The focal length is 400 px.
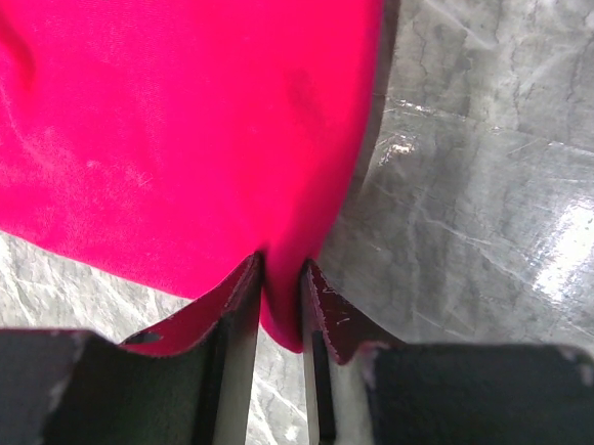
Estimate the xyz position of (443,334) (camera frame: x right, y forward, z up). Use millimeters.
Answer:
(51, 139, -39)

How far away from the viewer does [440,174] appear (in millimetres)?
128

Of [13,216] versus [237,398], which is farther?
[13,216]

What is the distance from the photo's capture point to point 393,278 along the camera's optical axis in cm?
14.2

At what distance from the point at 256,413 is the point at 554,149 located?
0.518 feet

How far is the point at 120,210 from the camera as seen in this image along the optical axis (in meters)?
0.180

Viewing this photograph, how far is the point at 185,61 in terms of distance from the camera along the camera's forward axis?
0.150m

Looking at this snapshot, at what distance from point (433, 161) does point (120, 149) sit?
12.8cm

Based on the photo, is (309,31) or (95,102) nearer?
(309,31)

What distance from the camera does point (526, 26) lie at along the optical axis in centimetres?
11.0

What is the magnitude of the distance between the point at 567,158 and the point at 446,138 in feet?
0.111

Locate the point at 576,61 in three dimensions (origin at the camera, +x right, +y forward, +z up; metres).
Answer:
(0.076, 0.107, 0.044)

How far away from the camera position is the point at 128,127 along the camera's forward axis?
0.168m

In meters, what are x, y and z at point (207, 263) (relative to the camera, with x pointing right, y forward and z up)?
(-0.038, 0.170, -0.017)

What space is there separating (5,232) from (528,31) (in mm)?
272

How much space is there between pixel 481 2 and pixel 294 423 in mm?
172

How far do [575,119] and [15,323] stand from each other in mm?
302

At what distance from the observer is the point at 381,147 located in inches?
5.27

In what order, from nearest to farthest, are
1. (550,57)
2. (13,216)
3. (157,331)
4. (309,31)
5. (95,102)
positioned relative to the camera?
(157,331) < (550,57) < (309,31) < (95,102) < (13,216)

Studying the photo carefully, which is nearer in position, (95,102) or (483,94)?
(483,94)

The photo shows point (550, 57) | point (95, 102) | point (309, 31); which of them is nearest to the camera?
point (550, 57)

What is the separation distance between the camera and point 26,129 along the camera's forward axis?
7.35 inches

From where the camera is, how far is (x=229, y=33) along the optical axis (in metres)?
0.140
